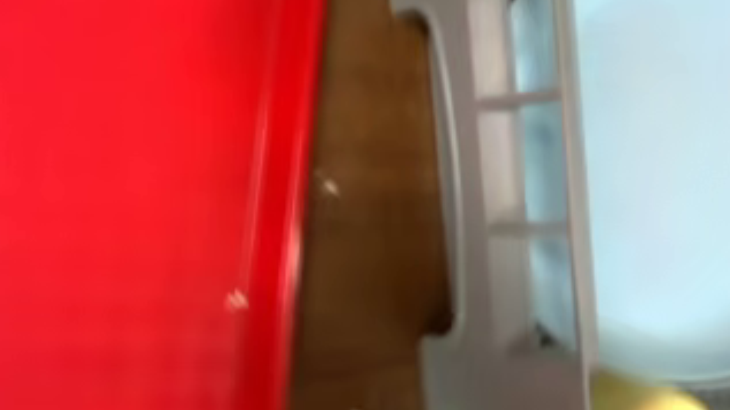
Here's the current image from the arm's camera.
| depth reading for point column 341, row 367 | 336 millimeters |
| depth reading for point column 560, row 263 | 290 millimeters |
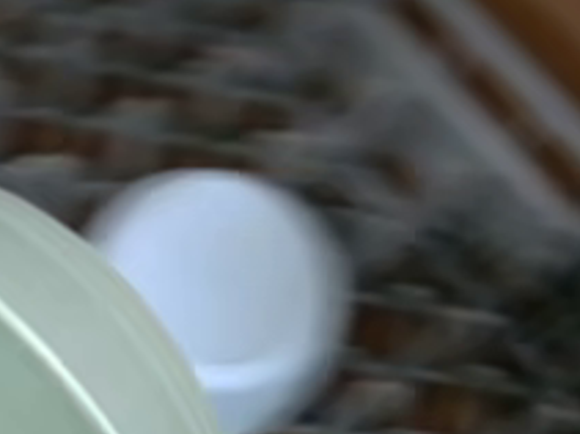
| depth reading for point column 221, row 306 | 348 millimeters |
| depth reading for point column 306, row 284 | 365 millimeters |
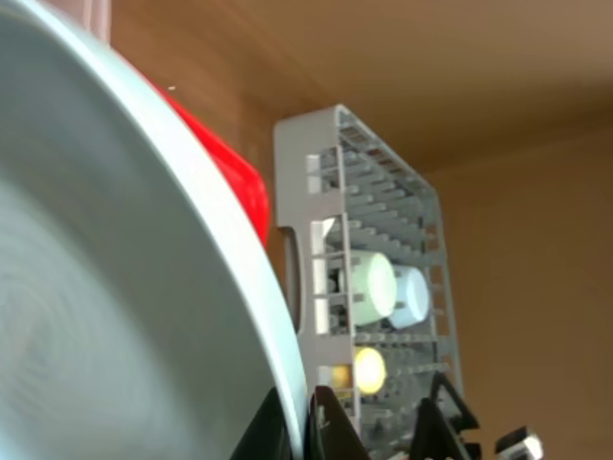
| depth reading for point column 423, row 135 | 1046 millimeters |
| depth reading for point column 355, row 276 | 667 millimeters |
